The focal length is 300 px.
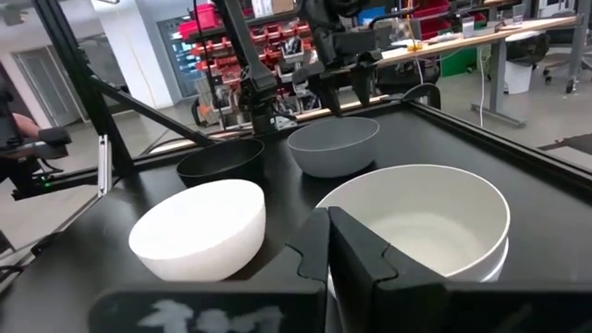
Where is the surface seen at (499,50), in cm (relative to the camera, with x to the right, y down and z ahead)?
(201.0, -118.0, 293.9)

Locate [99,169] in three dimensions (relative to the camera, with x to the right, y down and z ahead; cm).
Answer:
(-43.4, 0.1, 65.2)

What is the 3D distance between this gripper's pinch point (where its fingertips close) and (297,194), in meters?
0.36

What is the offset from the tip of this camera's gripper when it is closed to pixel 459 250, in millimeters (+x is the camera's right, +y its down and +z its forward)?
(135, 54, 156)

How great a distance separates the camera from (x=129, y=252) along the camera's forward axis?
1.319 ft

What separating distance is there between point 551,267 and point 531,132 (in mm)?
2914

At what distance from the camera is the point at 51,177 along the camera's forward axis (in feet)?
2.46

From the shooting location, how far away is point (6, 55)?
13.870 ft

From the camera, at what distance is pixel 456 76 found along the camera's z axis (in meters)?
4.30

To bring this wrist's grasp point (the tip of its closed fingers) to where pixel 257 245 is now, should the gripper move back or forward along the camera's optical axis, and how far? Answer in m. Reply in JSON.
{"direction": "forward", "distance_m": 0.231}

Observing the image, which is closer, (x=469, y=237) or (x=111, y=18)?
(x=469, y=237)

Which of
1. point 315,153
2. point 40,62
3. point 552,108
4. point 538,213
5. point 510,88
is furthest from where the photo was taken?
point 40,62

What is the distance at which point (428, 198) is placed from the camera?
0.976 ft

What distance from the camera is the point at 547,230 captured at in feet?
0.98

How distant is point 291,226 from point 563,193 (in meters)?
0.32

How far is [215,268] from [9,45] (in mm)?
5864

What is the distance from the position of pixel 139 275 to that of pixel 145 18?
5.35 m

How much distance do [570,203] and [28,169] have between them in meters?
1.02

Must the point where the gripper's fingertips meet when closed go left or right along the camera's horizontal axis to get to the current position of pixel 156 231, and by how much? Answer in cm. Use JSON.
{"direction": "left", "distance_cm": 18.0}

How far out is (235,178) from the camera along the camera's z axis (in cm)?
49.2

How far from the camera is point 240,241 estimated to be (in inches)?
12.19

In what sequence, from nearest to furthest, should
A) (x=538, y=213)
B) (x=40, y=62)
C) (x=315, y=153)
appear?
(x=538, y=213), (x=315, y=153), (x=40, y=62)

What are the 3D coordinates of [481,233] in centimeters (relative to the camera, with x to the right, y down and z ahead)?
(15.8, 5.5, 25.3)

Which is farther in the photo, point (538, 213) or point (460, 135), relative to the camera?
point (460, 135)

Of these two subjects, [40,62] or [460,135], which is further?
[40,62]

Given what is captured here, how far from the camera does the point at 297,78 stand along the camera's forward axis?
0.55 meters

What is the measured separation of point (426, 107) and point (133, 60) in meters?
5.25
